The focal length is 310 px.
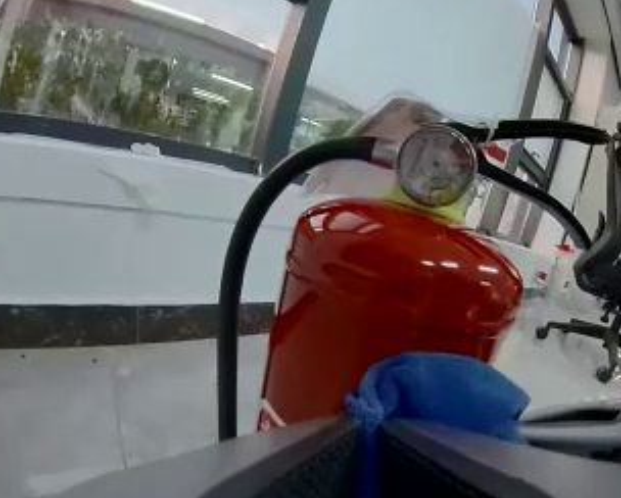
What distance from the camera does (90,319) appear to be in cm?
56.7

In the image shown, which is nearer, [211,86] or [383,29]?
[211,86]

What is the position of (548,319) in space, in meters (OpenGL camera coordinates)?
(1.473, -0.435, -1.542)

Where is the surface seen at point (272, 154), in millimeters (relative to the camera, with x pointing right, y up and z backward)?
(-120, 292, -942)

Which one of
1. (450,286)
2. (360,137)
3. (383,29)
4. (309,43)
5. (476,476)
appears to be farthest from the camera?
(383,29)

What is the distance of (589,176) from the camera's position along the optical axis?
78.97 inches

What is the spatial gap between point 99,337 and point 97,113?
0.582m

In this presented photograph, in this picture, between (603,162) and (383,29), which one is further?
(603,162)

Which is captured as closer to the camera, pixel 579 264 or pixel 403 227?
pixel 403 227

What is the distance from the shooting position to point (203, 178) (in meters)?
0.619

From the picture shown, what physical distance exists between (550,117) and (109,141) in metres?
3.010

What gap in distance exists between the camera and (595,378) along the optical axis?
2.779ft

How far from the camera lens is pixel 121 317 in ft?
1.973

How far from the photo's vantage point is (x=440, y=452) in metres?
0.071

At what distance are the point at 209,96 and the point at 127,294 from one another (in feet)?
2.040

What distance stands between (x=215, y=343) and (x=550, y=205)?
0.721 metres

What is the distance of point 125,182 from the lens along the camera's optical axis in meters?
0.545

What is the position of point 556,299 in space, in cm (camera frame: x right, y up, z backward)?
(190.0, -37.7, -191.2)

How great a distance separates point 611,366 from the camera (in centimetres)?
83.1

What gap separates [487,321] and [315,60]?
43.50 inches

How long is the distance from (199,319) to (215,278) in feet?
0.339

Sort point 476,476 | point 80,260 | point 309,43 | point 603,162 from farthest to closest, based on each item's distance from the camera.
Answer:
point 603,162, point 309,43, point 80,260, point 476,476

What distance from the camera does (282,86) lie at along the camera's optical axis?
34.97 inches
